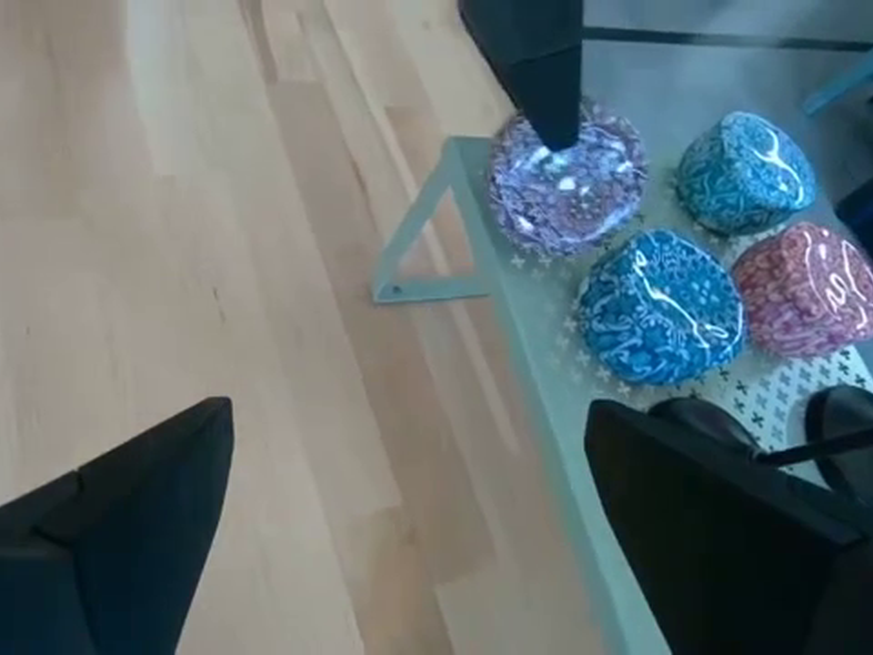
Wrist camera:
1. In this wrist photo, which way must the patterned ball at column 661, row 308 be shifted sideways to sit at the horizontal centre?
Left.
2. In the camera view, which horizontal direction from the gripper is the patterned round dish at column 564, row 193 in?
Right.
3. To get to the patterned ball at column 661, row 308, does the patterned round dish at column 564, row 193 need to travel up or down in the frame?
Down.
